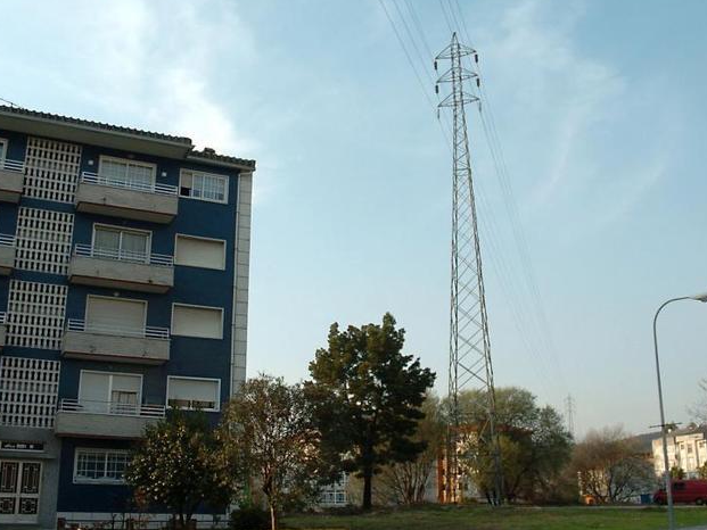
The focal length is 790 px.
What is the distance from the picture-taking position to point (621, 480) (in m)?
81.1

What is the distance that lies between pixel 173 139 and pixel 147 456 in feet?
48.0

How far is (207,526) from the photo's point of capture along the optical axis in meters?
32.0

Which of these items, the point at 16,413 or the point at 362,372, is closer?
the point at 16,413

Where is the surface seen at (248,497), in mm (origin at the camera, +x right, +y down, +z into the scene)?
(-3725, 8276, 27771)

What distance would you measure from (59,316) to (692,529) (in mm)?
27798

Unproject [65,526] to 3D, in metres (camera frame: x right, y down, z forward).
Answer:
(-10.40, 9.44, 27.82)

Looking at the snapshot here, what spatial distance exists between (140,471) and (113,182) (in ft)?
45.7

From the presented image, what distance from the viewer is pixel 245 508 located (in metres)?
27.9

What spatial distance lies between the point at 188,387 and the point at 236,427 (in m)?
8.40

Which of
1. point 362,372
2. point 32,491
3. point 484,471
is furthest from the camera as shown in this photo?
point 484,471

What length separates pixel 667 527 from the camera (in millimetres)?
34355

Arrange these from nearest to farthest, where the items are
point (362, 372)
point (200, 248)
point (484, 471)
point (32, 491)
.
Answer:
point (32, 491), point (200, 248), point (362, 372), point (484, 471)

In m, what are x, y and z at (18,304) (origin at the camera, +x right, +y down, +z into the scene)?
(-13.98, 1.64, 32.08)

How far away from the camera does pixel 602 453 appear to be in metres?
80.2

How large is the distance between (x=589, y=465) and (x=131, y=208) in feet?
200

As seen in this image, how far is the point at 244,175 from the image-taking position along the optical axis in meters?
37.8

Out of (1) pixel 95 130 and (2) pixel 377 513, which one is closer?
(1) pixel 95 130

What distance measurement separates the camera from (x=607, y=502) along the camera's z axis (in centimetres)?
7458

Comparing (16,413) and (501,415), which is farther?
(501,415)

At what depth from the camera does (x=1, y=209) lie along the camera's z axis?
32808 millimetres

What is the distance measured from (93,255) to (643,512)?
33.2m

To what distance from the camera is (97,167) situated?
35.0m
